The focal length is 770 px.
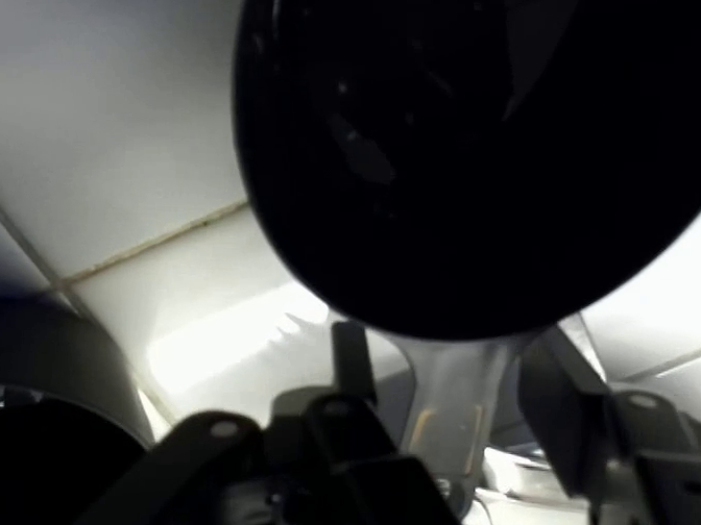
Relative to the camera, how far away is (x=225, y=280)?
189 mm

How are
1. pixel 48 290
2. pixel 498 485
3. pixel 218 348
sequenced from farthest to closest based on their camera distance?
1. pixel 498 485
2. pixel 218 348
3. pixel 48 290

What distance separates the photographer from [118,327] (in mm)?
191

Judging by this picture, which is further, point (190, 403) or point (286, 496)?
point (190, 403)

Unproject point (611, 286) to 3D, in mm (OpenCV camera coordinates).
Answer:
(49, 5, 146)

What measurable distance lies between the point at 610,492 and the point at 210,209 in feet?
0.337

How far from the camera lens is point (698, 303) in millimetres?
225

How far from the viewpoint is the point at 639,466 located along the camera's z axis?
4.05 inches

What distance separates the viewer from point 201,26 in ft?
0.495

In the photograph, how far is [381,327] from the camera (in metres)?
0.141

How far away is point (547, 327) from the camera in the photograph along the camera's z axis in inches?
5.81

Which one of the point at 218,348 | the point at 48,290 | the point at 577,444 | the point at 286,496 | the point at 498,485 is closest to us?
the point at 286,496

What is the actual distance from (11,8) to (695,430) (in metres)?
0.141

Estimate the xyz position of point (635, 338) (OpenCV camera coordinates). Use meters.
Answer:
(0.083, 0.022, 0.229)

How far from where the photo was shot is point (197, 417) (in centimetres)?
11.8

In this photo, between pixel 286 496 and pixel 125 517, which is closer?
pixel 125 517

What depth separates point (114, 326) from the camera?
0.624 feet

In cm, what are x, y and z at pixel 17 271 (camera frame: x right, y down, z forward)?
(-7.8, 0.2, 17.4)

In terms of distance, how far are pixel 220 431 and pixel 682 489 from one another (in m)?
0.064

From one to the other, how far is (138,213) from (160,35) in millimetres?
42

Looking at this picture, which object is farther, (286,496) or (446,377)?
(446,377)

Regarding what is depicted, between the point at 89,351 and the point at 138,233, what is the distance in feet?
0.096

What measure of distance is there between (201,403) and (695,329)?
146 millimetres
